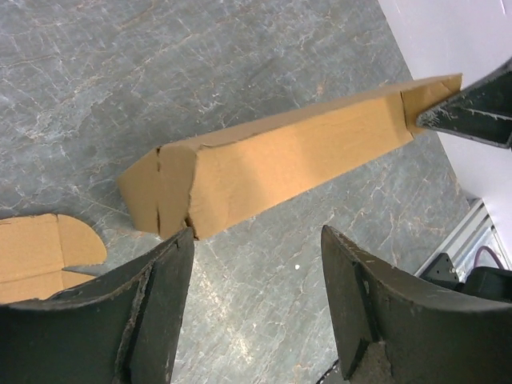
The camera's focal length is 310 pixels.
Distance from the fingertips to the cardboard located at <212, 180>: 0.059 m.
